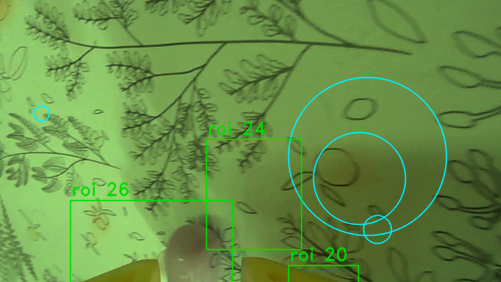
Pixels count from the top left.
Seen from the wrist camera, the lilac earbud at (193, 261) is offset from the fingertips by 0.002 meters to the left.
